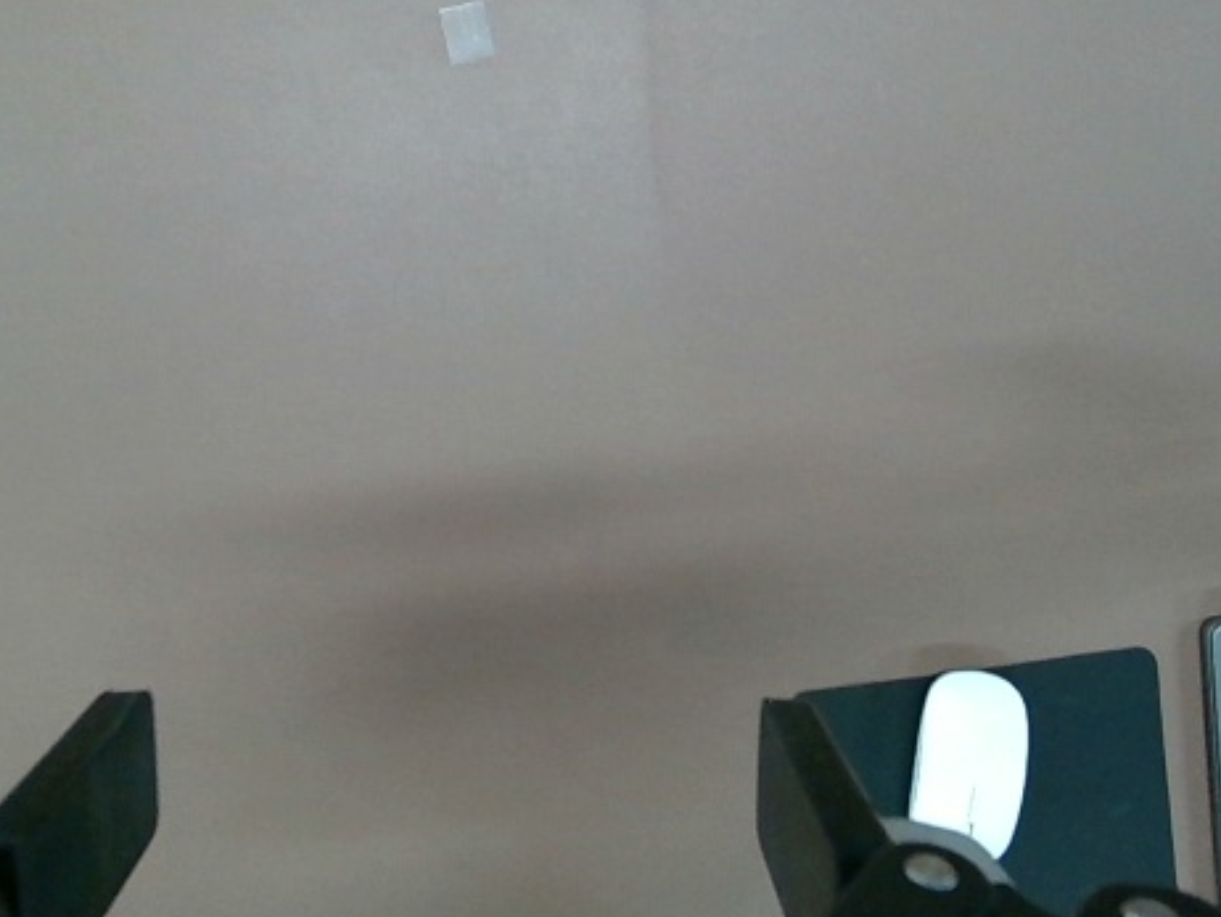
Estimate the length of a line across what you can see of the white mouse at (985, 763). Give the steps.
Physical span ≈ 5.7 cm
Edges: (918, 752), (1025, 770)
Span in pixels = √((1025 − 918)² + (770 − 752)²) = 109 px
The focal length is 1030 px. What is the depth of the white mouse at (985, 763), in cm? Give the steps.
Distance from the camera = focal length × physical span / span in pixels = 1030 × 5.7 / 109 = 53.9 cm
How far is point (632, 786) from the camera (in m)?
0.574
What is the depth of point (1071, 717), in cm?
56.3
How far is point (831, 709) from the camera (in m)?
0.567
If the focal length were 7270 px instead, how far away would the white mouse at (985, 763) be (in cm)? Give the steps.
Distance from the camera = focal length × physical span / span in pixels = 7270 × 5.7 / 109 = 380.2 cm
